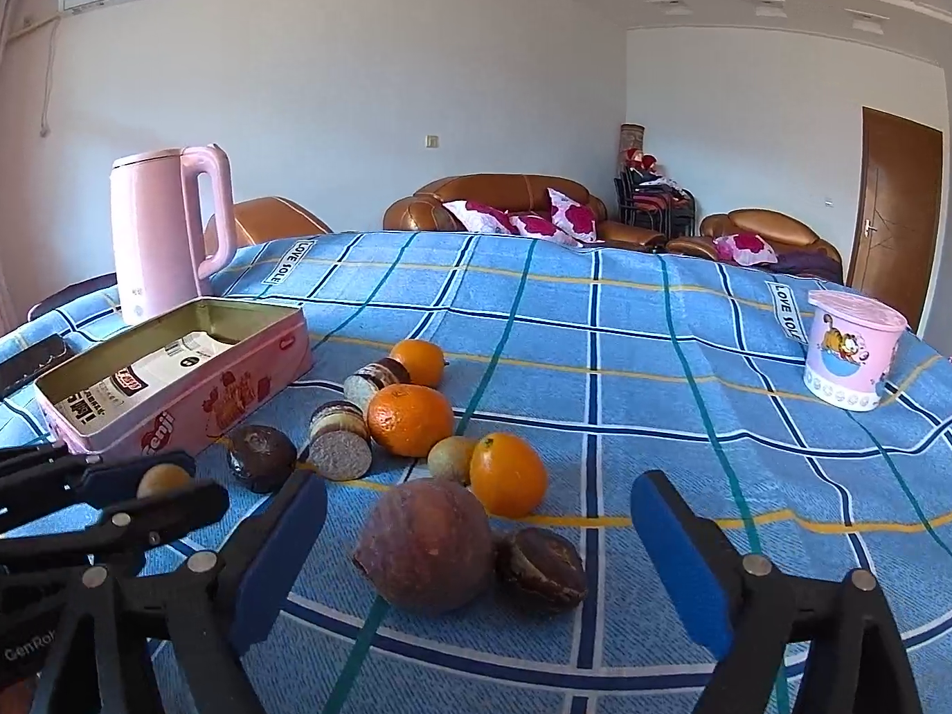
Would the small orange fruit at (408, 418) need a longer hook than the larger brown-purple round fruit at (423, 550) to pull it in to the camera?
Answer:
yes
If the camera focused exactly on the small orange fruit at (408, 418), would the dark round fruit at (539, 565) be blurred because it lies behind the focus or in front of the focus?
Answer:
in front of the focus
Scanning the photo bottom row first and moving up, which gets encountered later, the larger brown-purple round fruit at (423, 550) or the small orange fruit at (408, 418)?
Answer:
the small orange fruit
